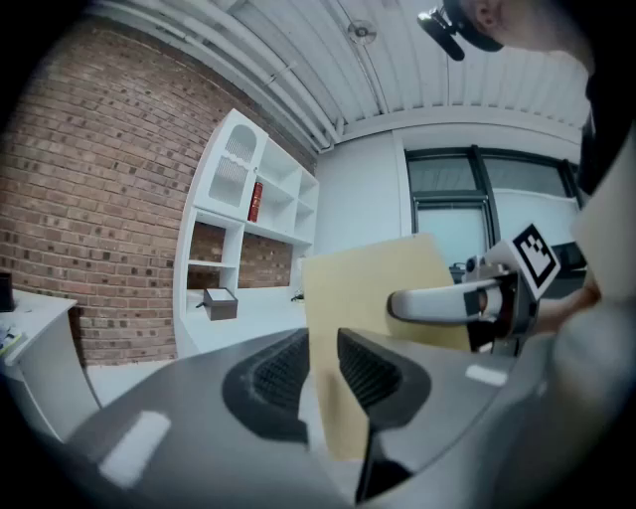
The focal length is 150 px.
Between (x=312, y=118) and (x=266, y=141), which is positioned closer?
(x=266, y=141)

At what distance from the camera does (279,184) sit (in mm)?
1306

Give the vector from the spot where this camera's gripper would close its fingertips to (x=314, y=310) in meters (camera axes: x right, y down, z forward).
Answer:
(-0.014, -0.001, 0.020)

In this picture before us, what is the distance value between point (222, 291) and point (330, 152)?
211.8cm

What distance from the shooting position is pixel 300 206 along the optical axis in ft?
4.303

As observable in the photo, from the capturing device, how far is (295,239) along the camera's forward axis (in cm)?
123.0

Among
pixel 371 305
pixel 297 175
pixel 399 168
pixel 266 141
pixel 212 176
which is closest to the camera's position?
pixel 371 305

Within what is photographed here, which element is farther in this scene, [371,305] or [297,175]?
[297,175]

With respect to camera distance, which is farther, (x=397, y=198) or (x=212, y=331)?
(x=397, y=198)

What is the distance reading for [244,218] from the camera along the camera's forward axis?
79.0cm

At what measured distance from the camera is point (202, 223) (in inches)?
32.69

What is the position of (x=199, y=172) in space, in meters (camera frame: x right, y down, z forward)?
(-0.657, -0.438, 0.620)

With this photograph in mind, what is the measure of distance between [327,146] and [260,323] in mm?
2002

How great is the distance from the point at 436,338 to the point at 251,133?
1216 millimetres

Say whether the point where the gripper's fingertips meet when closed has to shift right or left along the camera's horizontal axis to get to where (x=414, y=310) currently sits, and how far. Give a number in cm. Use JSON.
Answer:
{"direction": "right", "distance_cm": 6.6}

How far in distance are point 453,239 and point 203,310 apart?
2.192 metres

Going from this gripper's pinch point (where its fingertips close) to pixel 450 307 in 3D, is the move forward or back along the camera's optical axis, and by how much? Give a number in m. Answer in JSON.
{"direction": "back", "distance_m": 0.019}

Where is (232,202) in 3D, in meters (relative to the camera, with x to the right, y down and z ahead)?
(-0.484, -0.279, 0.725)

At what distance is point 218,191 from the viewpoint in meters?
0.652

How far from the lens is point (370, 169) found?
1.552 m

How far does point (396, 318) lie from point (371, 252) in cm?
6.5

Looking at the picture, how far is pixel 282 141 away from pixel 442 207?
6.372 feet

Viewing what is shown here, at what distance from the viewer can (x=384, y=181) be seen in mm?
1457

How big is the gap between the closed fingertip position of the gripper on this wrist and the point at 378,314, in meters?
0.042

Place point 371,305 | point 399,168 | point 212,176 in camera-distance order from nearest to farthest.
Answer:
point 371,305
point 212,176
point 399,168

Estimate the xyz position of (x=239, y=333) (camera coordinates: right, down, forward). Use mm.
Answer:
(-324, 322, 516)

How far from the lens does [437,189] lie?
1422 mm
